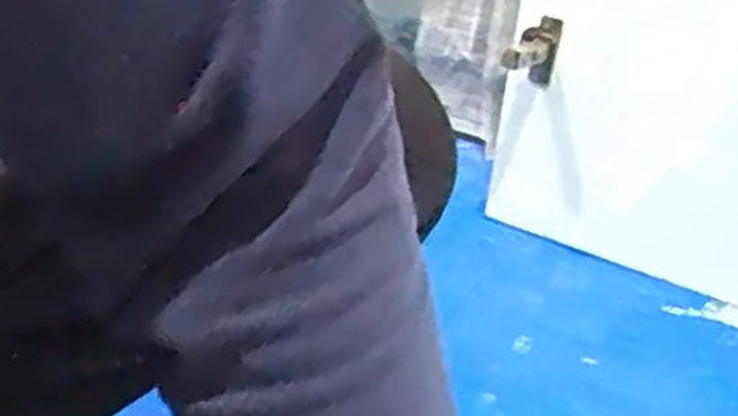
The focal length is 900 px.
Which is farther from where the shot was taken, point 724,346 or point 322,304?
point 724,346

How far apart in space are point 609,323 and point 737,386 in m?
0.108

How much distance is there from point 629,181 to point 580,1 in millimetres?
301

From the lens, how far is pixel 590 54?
1151 mm

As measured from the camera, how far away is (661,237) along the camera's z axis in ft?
4.241

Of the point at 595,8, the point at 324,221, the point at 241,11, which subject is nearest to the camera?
the point at 241,11

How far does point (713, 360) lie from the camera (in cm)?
71.1

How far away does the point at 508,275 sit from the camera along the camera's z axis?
31.93 inches

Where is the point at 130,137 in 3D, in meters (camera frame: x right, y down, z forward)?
(-0.057, -0.017, 0.214)

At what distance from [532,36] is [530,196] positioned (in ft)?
0.720

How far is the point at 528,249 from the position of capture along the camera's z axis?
0.849 m

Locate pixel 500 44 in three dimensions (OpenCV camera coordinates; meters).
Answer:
(0.132, -0.166, 0.931)

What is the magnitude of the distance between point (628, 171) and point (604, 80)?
0.500ft

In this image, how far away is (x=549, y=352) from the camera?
73.6cm

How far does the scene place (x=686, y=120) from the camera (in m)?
1.152

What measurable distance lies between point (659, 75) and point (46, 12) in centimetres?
102.0

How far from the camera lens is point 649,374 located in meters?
0.709

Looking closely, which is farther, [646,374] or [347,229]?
[646,374]

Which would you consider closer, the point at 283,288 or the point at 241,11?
the point at 241,11

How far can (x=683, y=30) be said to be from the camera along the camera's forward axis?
1.040m

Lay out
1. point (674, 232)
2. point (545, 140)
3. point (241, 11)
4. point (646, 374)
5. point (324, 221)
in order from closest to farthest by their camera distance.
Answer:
1. point (241, 11)
2. point (324, 221)
3. point (646, 374)
4. point (545, 140)
5. point (674, 232)

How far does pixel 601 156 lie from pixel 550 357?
0.605 meters

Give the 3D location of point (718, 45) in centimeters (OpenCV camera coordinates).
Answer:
(38.1, -17.8, 102.4)
